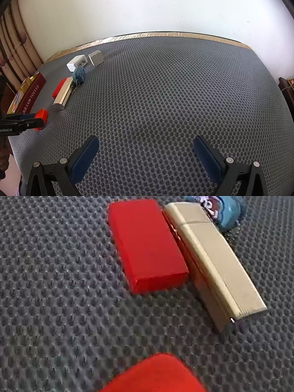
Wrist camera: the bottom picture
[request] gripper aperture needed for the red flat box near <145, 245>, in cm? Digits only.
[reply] 3.7
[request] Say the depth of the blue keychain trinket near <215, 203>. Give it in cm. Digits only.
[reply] 18.9
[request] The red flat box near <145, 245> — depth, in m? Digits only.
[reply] 0.169
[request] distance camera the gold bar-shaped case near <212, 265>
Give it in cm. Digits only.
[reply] 16.8
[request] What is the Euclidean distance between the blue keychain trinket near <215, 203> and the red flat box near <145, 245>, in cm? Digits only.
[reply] 6.3
